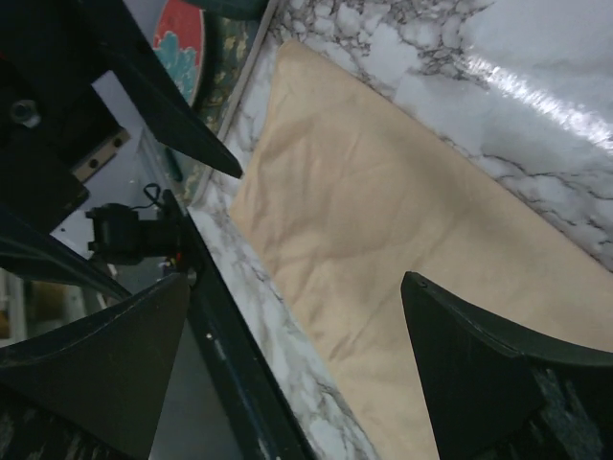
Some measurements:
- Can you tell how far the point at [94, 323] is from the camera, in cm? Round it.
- 9 cm
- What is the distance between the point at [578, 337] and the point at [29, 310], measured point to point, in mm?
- 2809 mm
